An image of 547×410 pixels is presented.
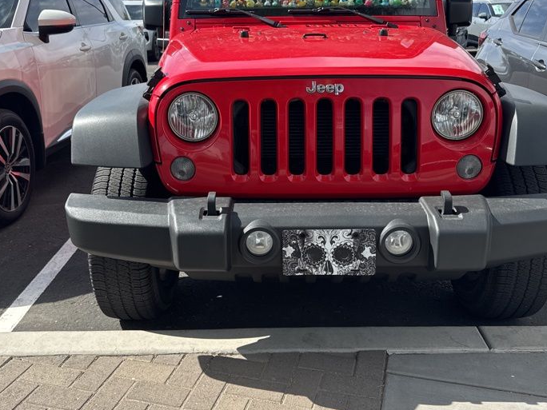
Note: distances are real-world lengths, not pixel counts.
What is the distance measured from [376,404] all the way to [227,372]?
678mm

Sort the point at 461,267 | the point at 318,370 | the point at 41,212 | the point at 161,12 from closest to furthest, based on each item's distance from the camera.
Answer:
the point at 461,267
the point at 318,370
the point at 161,12
the point at 41,212

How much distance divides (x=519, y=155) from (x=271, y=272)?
1100mm

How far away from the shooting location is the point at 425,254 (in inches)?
88.9

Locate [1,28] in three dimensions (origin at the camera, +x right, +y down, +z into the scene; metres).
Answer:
(-2.08, -1.35, 4.40)

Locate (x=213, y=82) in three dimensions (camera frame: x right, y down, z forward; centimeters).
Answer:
(-25, -50, 237)

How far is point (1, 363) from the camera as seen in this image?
280 cm

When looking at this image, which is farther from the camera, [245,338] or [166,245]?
[245,338]

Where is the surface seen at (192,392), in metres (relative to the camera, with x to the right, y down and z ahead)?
(-0.35, 0.81, 2.58)

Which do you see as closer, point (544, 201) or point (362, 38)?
point (544, 201)

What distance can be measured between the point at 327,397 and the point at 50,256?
89.8 inches

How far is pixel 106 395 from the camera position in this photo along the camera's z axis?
2.57 meters

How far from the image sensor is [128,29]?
22.2 ft

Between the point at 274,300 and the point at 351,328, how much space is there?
20.8 inches

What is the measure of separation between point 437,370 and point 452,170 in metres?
0.92

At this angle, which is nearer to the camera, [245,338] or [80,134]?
[80,134]

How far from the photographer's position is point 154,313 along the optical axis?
9.75ft

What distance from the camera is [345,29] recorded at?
3.34m

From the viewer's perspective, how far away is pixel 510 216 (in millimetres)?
2279

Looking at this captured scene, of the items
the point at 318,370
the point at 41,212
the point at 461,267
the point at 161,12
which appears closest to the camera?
the point at 461,267

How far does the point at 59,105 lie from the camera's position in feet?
16.7

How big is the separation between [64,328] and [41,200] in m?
2.17

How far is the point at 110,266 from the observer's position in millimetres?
2695
